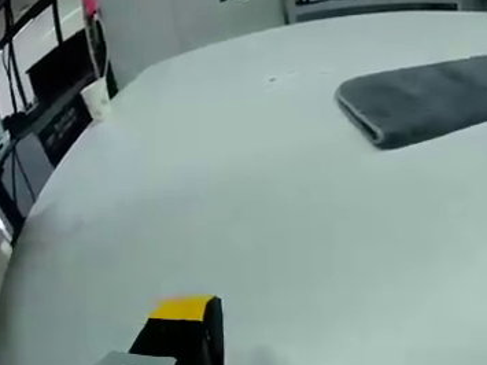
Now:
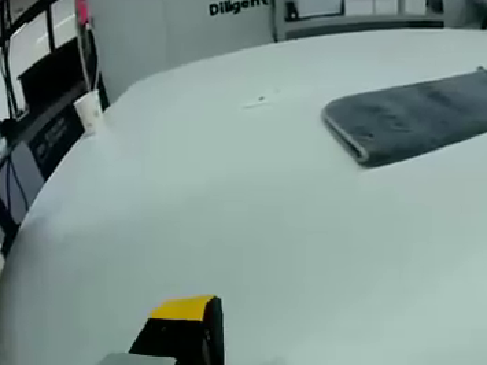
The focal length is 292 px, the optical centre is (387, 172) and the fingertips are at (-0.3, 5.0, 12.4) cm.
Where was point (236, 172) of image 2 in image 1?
[246, 155]
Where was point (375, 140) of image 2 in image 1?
[391, 120]
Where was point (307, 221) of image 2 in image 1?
[319, 206]
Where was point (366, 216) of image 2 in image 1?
[382, 200]
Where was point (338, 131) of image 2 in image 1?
[352, 111]
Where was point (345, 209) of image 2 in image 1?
[359, 193]
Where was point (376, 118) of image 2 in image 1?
[393, 98]
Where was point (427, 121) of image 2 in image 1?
[445, 101]
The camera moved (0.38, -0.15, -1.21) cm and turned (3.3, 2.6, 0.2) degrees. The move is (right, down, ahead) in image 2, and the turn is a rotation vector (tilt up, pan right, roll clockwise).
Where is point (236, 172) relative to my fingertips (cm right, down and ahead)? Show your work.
Match in image 1: (246, 155)
Lens distortion: too large to triangulate
Depth by eye ≈ 27.6 cm
Right of the camera ≈ -15.7 cm
Down from the camera ≈ 0.0 cm
From the fingertips = (right, down, depth) - fingertips = (-15.7, 0.0, 27.6) - (-0.3, 5.0, 12.4) = (-15.4, -5.0, 15.2) cm
Would closing now pinch that exact spot? no
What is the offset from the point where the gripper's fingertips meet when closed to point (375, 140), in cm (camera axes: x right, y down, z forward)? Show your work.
Match in image 1: (391, 120)
Lens distortion: small
With the camera's turn undone = (391, 120) rotated by (-3.3, -2.6, -0.2) degrees = (378, 137)
Shift in x = 378 - 375 = 3 px, too small to triangulate
Depth by eye ≈ 30.1 cm
Right of the camera = (x - centre x) · depth / focal length = (375 - 387) · 30.1 / 292 = -1.2 cm
Down from the camera = (y - centre y) · depth / focal length = (140 - 172) · 30.1 / 292 = -3.3 cm
From the fingertips = (right, down, depth) - fingertips = (-1.2, -3.3, 30.1) - (-0.3, 5.0, 12.4) = (-0.9, -8.3, 17.7) cm
Would closing now pinch that exact spot? no
